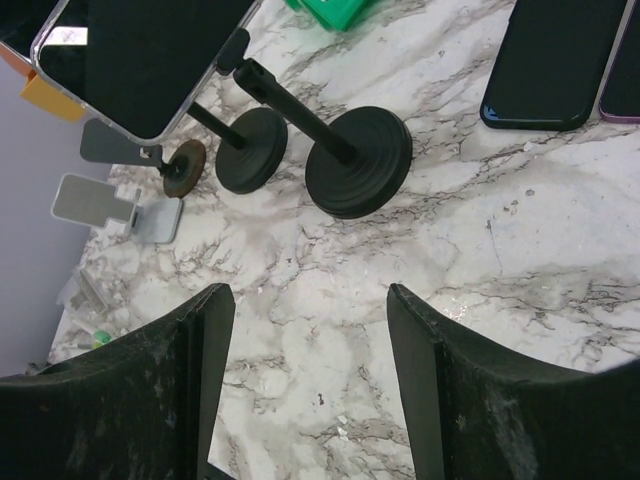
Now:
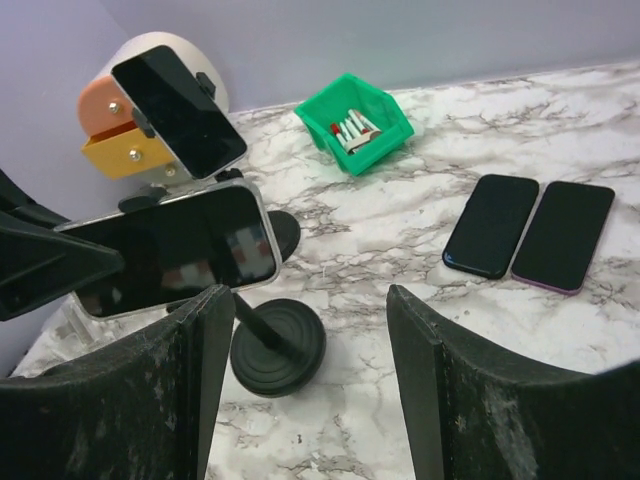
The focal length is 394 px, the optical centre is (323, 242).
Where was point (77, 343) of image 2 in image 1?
[90, 311]
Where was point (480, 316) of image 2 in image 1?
[553, 194]
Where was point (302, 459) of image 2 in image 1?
[327, 425]
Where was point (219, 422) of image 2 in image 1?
[231, 384]
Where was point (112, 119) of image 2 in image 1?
hidden
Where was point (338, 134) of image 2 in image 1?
out of view
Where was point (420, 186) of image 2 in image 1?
[435, 16]
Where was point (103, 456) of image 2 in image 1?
on the gripper
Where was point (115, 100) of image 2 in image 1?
hidden
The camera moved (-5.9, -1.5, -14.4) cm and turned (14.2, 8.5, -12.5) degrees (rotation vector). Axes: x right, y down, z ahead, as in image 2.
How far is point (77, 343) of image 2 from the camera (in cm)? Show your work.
Same point in image 1: (90, 311)
Lens distortion: small
Corrected for the turn = (90, 311) rotated by (-14.2, -8.5, 12.5) degrees = (-40, 361)
Parallax in x = -40 - 77 = -117 px
Pixels from centre = -40 - 323 = -363 px
Depth = (focal length * move right - pixels from centre * move ahead) / parallax = (394 * (-5.9) - (-363) * (-14.4)) / (-117) = (-2324.6 - 5227.2) / (-117) = -7551.8 / (-117) = 64.5 cm
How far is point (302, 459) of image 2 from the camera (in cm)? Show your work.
Same point in image 1: (327, 425)
Lens distortion: small
Corrected for the turn = (327, 425) rotated by (-14.2, -8.5, 12.5) degrees = (204, 555)
Parallax in x = 204 - 302 = -98 px
Pixels from centre = 204 - 323 = -119 px
Depth = (focal length * move right - pixels from centre * move ahead) / parallax = (394 * (-5.9) - (-119) * (-14.4)) / (-98) = (-2324.6 - 1713.6) / (-98) = -4038.2 / (-98) = 41.2 cm
